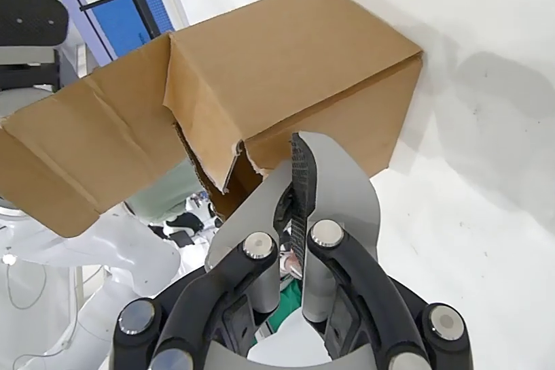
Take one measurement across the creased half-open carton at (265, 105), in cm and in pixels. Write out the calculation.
Physical size: about 20.2 cm
Edge pixels: (4, 197), (420, 51)
Apparent size = sqrt((420 - 4)^2 + (197 - 51)^2) = 441 px
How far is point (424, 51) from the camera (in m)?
0.127
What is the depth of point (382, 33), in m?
0.136
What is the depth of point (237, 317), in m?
0.078
